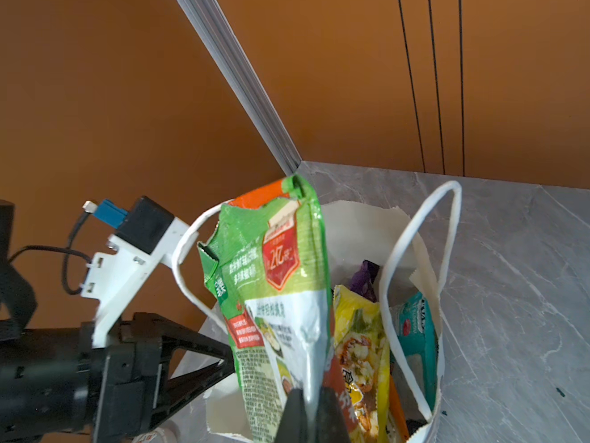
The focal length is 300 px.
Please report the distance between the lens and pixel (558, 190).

Around 46.4 centimetres.

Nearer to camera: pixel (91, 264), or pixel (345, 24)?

Pixel (91, 264), I think.

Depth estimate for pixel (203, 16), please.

55.3 centimetres from the camera.

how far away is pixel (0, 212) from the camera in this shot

17.2 centimetres or so.

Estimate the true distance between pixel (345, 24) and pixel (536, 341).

I'd say 49.2 centimetres.

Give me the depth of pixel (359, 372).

Somewhere near 21.7 centimetres.

